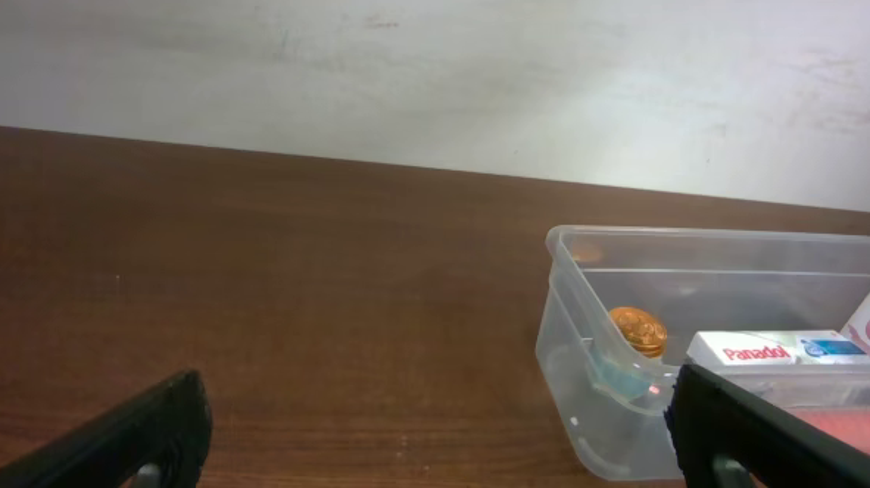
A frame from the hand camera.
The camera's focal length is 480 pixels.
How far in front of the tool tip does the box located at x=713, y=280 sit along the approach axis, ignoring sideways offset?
0.241 meters

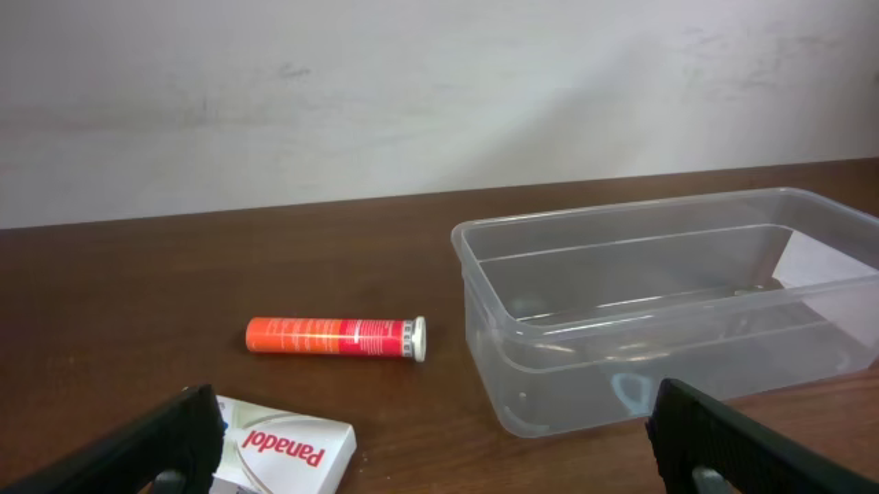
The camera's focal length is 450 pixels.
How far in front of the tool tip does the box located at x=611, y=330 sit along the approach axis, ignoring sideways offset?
0.131 meters

